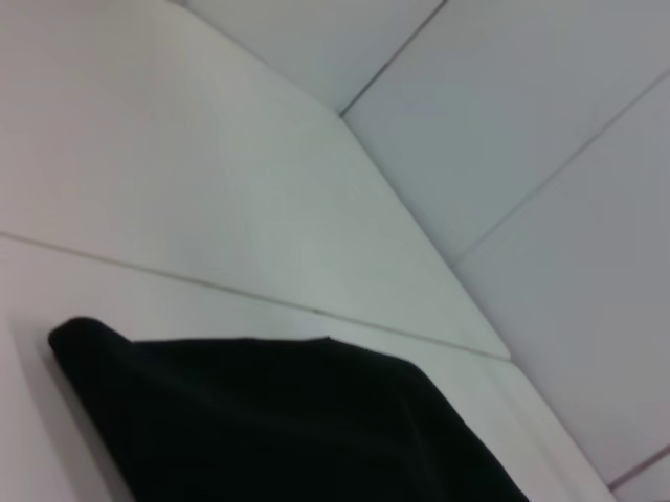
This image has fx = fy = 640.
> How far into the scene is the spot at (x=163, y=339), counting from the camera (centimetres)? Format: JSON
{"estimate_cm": 37.7}
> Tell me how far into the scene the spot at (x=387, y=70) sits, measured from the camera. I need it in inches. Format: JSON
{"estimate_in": 45.8}
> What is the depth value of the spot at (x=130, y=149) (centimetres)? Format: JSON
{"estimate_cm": 51.0}
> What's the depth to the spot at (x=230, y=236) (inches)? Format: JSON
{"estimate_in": 20.9}
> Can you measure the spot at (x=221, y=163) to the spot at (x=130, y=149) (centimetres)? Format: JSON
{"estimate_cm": 12.9}
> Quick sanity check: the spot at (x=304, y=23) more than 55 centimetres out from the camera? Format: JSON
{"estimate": true}
